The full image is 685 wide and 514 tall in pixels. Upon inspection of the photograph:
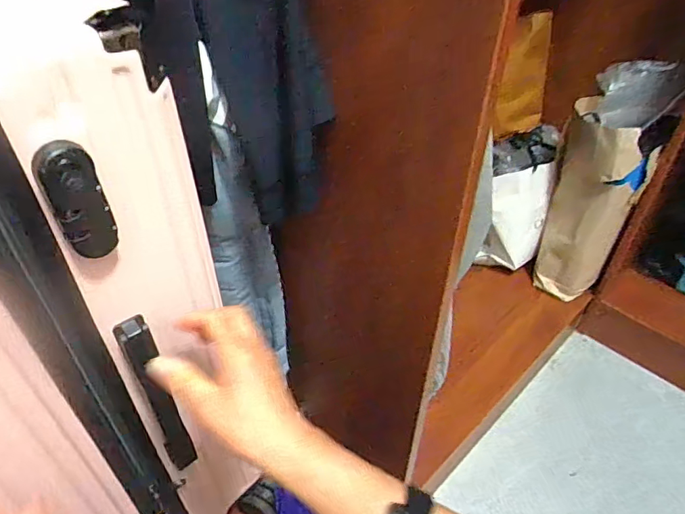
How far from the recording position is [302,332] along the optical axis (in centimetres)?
74.7

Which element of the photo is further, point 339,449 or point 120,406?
point 120,406

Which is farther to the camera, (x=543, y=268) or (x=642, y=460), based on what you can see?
(x=543, y=268)

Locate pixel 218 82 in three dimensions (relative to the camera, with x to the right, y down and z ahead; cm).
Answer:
(-10.3, -14.5, 40.4)

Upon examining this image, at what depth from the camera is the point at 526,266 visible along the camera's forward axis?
3.709 feet

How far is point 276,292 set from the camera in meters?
0.627

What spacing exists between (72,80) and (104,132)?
3.6 cm

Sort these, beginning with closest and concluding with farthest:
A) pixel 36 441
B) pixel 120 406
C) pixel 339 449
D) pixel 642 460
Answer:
1. pixel 339 449
2. pixel 36 441
3. pixel 120 406
4. pixel 642 460

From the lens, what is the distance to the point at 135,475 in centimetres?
48.7

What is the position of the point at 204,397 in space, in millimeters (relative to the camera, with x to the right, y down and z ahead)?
(-95, 97, 335)

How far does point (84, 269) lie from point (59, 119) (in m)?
0.105

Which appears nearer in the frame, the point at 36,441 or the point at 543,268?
the point at 36,441

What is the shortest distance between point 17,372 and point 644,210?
105.6 centimetres

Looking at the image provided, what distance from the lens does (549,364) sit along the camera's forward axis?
1131 millimetres

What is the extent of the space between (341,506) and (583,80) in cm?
101.5

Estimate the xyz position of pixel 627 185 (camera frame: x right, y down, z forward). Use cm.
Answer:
(52.0, -13.1, 89.2)

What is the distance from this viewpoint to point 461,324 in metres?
1.247

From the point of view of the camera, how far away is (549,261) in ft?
3.548

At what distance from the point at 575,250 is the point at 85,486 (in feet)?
3.105

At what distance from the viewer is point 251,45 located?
15.52 inches

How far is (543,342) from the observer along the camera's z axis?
1.166m

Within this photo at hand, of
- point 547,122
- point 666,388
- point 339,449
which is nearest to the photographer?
point 339,449

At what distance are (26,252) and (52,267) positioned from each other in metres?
0.020
